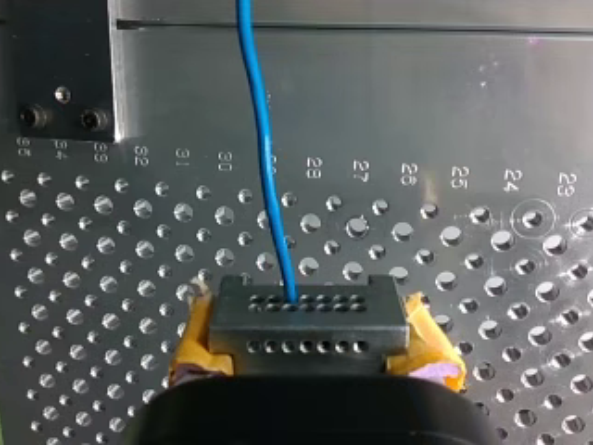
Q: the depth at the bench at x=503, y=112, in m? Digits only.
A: 0.217
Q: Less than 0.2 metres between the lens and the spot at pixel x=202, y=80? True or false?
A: False.
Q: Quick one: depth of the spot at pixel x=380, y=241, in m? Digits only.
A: 0.240
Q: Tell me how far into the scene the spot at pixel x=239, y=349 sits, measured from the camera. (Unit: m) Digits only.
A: 0.114
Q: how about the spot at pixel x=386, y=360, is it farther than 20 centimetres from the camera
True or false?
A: False.
